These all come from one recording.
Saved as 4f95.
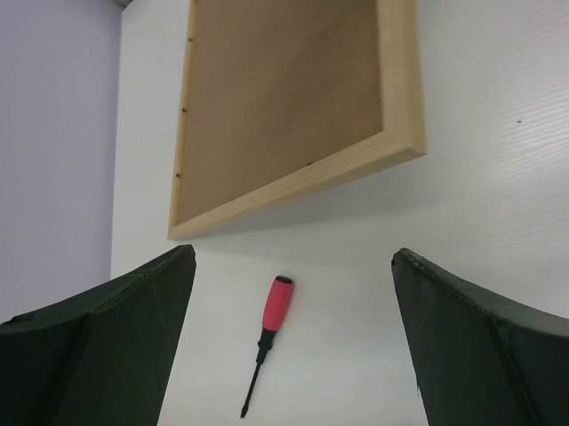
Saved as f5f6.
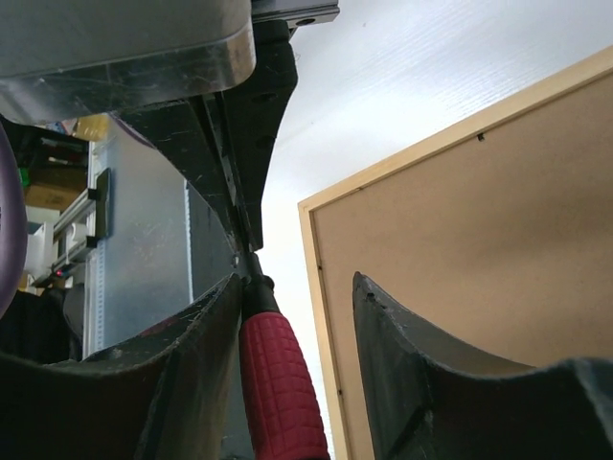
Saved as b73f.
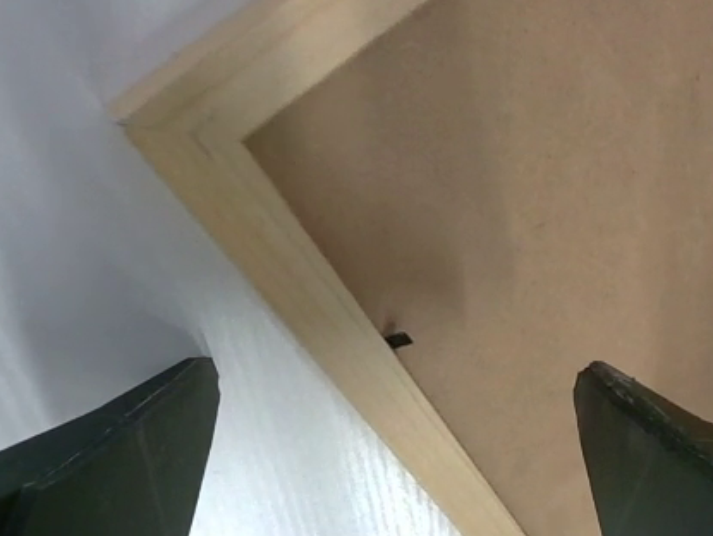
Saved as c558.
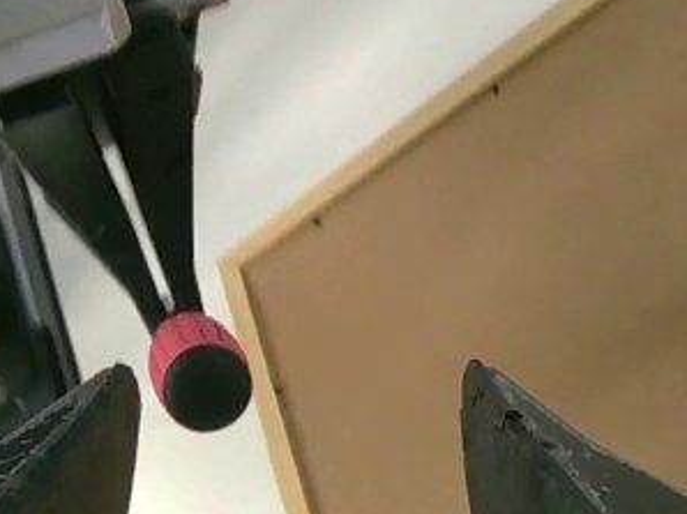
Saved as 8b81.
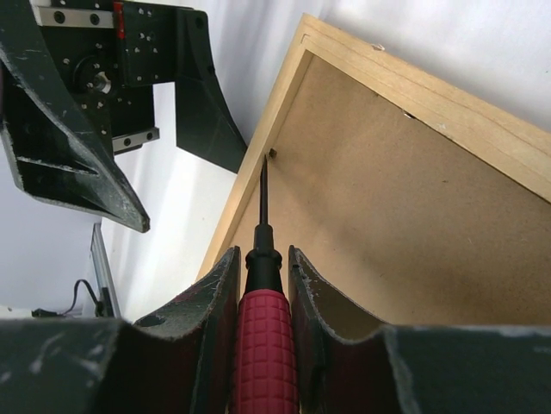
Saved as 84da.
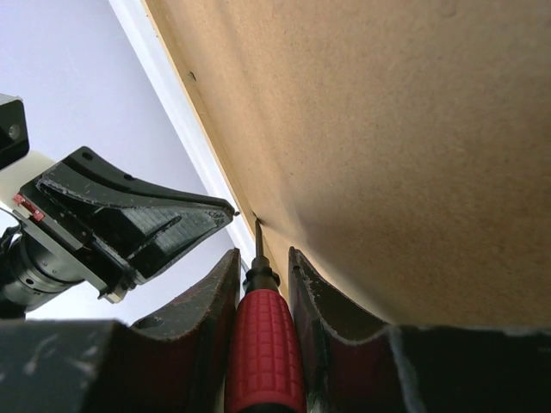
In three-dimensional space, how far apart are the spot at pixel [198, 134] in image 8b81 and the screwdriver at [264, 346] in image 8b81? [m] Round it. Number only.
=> 0.19
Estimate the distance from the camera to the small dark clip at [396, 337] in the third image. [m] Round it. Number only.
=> 0.17
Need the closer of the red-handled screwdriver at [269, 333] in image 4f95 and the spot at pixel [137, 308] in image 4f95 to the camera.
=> spot at pixel [137, 308] in image 4f95
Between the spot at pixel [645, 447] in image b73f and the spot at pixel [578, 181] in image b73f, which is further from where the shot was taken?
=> spot at pixel [578, 181] in image b73f
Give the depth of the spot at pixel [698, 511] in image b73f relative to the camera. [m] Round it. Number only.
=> 0.09
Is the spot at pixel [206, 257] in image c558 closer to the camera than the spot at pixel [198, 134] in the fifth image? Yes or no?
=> no
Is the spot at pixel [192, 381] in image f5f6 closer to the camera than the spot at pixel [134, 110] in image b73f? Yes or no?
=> yes
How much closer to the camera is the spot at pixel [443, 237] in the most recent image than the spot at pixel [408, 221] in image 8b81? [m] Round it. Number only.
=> 0.08
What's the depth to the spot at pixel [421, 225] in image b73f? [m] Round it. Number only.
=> 0.16
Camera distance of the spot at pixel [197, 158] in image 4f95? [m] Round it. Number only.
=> 0.47
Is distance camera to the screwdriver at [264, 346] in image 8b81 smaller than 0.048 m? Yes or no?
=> no
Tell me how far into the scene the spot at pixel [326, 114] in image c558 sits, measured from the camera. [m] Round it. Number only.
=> 0.59
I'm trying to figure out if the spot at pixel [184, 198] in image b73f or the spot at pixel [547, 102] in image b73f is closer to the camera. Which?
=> spot at pixel [184, 198] in image b73f
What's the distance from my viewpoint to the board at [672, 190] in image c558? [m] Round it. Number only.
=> 0.43
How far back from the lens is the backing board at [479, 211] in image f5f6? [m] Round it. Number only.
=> 0.30
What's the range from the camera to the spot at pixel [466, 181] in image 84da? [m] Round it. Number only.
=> 0.05
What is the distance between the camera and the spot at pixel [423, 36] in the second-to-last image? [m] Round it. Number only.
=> 0.14
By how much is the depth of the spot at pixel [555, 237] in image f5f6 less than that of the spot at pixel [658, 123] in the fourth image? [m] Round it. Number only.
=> 0.18
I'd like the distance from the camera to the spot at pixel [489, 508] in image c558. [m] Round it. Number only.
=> 0.13
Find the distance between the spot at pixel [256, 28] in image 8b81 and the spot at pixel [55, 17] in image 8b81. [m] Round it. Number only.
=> 0.13
